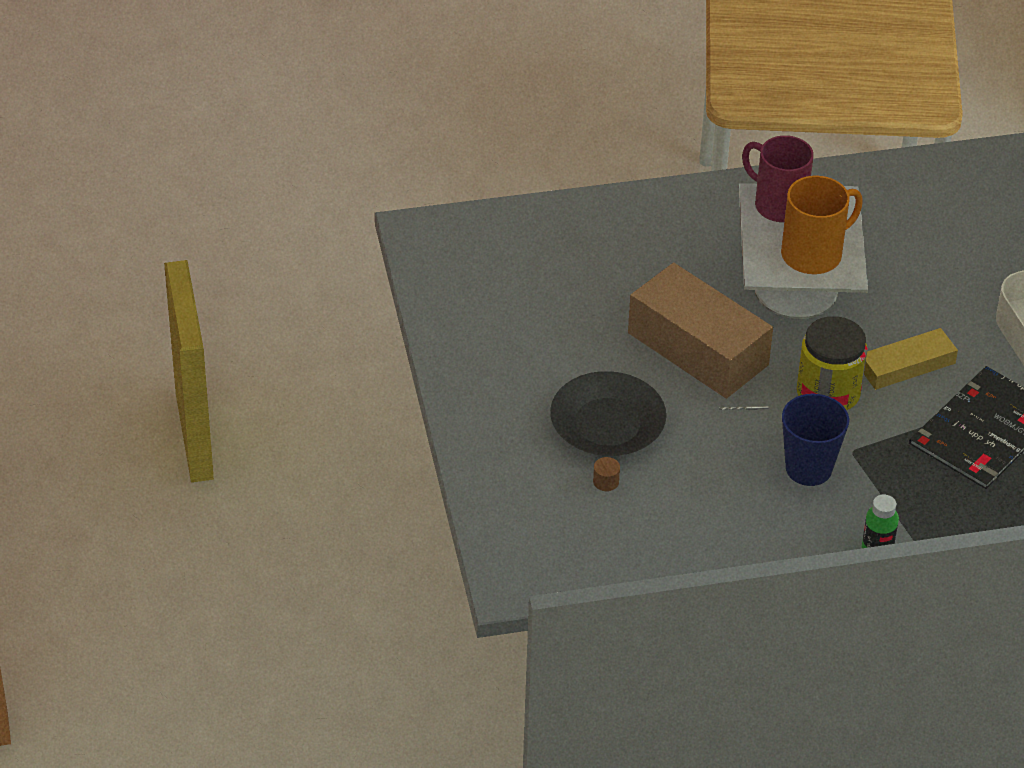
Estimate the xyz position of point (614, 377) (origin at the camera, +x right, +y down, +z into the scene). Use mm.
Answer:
(142, -9, 4192)

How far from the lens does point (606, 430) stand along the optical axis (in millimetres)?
4142

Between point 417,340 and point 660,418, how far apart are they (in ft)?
1.224

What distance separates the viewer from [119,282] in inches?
217.73

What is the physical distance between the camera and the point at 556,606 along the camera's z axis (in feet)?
10.998

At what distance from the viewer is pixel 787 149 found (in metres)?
4.278

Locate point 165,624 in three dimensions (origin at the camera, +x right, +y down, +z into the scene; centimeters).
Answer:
(-57.0, 39.5, 497.7)

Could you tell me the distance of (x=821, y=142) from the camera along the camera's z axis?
19.139ft

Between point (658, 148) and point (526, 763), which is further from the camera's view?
point (658, 148)

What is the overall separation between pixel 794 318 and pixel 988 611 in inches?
34.38

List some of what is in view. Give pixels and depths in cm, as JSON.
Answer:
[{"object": "jar", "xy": [833, 360], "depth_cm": 410.0}, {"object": "mug", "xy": [817, 223], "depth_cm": 414.1}]

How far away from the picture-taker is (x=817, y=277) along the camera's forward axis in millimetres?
4206

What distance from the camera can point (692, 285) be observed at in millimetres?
4236

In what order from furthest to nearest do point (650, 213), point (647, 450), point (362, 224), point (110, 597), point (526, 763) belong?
point (362, 224) → point (110, 597) → point (650, 213) → point (647, 450) → point (526, 763)

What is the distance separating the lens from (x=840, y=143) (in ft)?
19.135

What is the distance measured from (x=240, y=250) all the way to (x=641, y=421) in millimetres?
1621

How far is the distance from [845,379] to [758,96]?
3.942ft

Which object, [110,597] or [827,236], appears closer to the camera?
[827,236]
